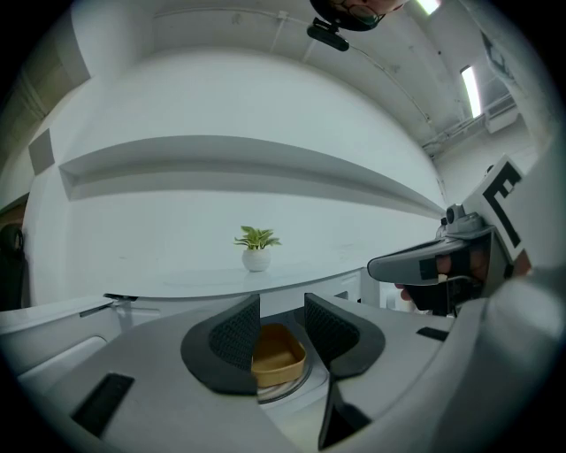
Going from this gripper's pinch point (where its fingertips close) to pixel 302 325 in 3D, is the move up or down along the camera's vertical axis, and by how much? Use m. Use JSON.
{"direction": "down", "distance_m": 0.194}

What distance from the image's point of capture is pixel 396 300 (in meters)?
0.180

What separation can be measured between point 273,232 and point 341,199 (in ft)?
1.548

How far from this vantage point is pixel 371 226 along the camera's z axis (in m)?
0.813

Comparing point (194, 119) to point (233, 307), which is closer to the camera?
point (233, 307)

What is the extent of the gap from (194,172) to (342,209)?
2.619 feet

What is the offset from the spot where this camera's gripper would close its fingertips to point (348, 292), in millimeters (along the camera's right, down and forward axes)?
(97, 53, 83)

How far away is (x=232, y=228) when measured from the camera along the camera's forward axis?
526 mm

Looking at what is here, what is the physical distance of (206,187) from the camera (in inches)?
20.49

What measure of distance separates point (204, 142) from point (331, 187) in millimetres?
679

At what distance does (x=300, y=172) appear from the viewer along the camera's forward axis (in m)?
0.695

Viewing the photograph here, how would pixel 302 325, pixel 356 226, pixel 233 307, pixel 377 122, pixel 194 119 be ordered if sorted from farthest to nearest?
pixel 377 122, pixel 356 226, pixel 194 119, pixel 302 325, pixel 233 307

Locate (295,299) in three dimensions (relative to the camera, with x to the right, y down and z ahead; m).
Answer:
(0.015, 0.088, 0.150)

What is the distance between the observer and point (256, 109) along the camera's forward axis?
19.76 inches

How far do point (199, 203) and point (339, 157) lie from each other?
0.682 meters

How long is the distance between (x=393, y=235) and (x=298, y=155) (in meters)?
0.958

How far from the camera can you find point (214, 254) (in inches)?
19.06

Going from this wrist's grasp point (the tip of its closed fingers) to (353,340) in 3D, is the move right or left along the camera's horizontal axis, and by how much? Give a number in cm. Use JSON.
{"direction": "right", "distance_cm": 2.9}

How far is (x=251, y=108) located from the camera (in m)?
0.494

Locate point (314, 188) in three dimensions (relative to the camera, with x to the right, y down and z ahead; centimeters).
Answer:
(17.0, -21.5, 70.4)

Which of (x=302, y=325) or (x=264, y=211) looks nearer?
(x=302, y=325)

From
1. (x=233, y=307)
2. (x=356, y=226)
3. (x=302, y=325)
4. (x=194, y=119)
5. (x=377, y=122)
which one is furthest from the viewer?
(x=377, y=122)

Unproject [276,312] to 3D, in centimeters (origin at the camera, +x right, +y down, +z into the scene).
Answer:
(-0.8, 9.7, 13.7)

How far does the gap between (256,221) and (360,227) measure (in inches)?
24.76

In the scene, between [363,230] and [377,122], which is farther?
[377,122]

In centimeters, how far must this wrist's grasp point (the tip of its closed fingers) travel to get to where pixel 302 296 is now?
5.9

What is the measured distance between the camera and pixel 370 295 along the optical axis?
193mm
